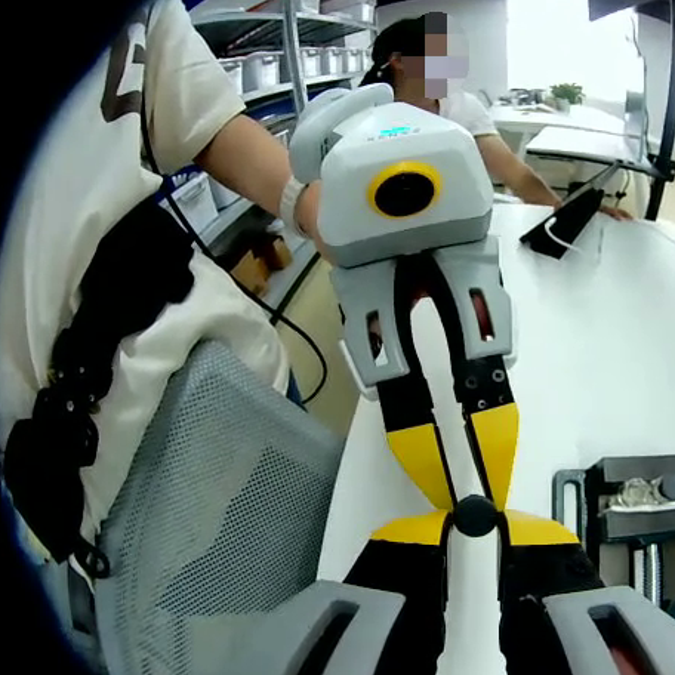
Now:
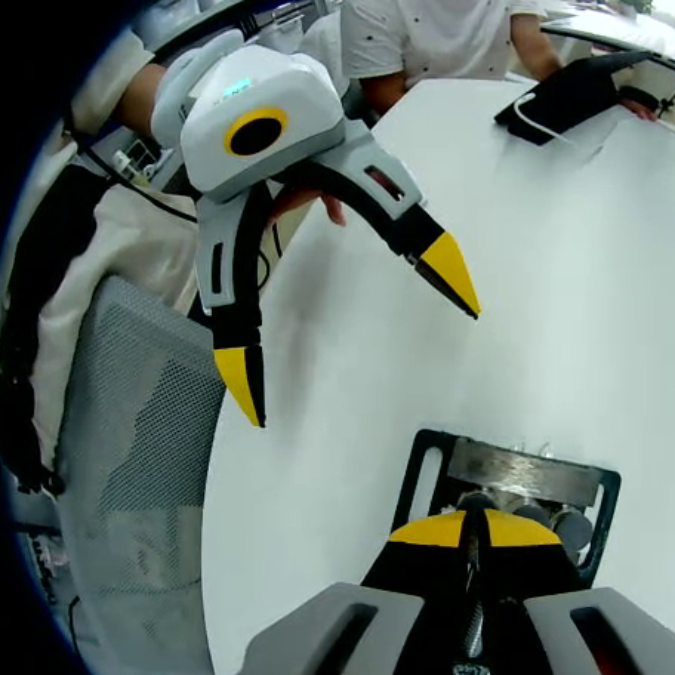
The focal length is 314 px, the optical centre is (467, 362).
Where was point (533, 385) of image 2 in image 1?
[619, 424]
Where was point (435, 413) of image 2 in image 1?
[561, 458]
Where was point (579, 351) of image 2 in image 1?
[638, 396]
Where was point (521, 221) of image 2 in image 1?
[570, 317]
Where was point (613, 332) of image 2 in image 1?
[654, 378]
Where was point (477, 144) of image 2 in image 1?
[513, 261]
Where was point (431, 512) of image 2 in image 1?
[581, 531]
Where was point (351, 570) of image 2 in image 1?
hidden
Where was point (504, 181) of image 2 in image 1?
[546, 289]
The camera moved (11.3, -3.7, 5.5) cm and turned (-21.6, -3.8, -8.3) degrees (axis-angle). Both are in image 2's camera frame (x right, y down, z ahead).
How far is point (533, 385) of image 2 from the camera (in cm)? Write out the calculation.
Same point in image 1: (619, 424)
Lens distortion: too large to triangulate
Estimated depth: about 20.7 cm
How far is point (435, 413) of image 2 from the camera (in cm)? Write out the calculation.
Same point in image 1: (561, 458)
Lens distortion: too large to triangulate
Estimated depth: about 20.5 cm
